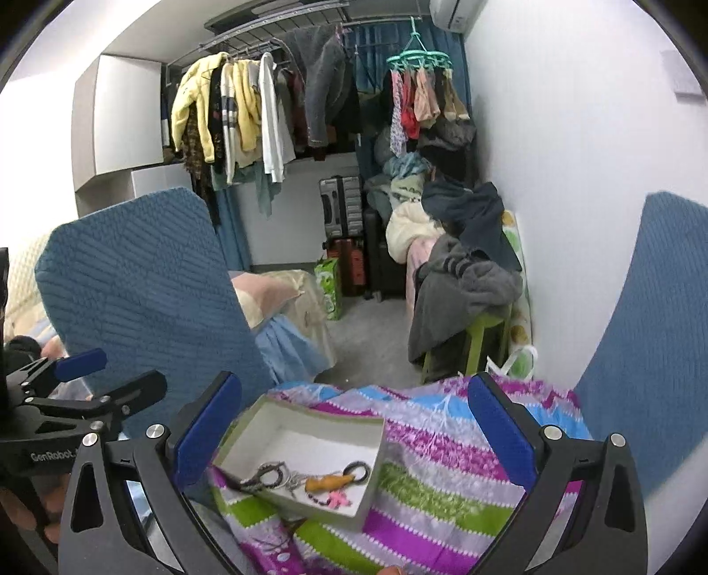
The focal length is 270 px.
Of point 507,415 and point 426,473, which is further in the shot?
point 426,473

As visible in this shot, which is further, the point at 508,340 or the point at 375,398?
the point at 508,340

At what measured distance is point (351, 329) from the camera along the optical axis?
62.89 inches

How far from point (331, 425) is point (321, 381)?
79.5 cm

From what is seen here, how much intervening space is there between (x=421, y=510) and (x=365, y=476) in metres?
0.119

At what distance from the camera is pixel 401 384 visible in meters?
1.152

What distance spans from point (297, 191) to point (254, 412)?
2.104 metres

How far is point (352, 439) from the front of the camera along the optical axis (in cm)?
45.2

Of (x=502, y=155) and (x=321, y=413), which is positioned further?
(x=502, y=155)

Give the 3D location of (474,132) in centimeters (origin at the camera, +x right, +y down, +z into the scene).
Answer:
(75.9, -100.6, 133.9)

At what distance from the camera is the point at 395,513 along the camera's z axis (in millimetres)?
325

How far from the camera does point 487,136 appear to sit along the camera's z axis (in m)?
1.177

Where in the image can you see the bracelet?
[271,477]

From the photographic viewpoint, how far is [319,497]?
36.9cm

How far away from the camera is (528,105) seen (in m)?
0.650

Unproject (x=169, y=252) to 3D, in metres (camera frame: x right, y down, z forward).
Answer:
(-0.289, -0.067, 0.357)

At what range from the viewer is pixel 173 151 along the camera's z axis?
5.917 feet

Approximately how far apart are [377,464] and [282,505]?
164 mm
